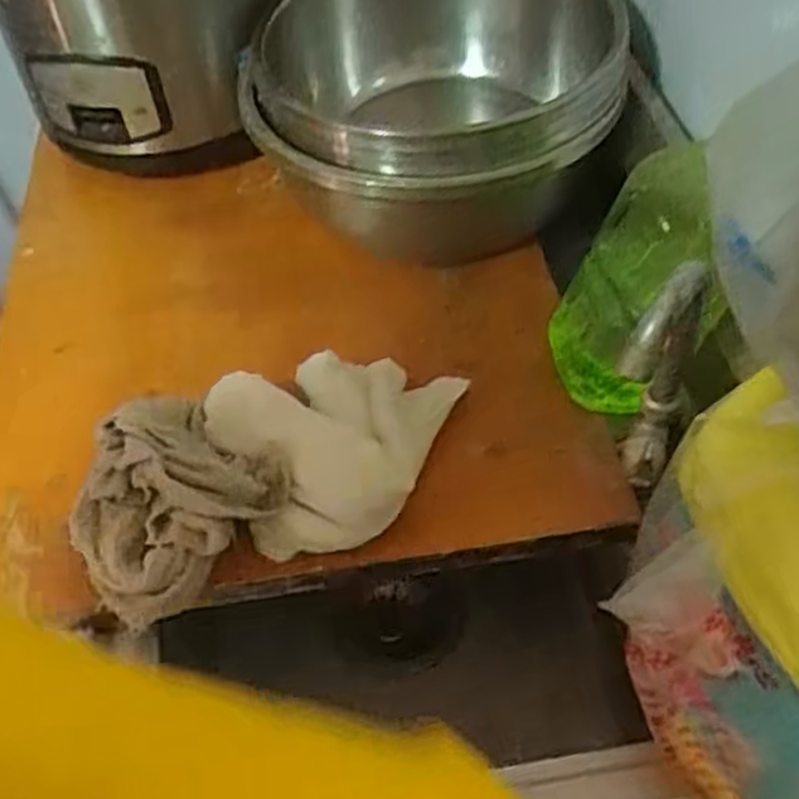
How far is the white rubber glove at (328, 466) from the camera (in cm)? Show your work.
Edge pixels: (207, 392), (465, 392)
Real size ≈ 17.1 cm
Apparent size = 465 - 207 = 258 px
Focal length ≈ 900 px
Distance = focal length * real size / apparent size = 900 * 17.1 / 258 = 59.7 cm
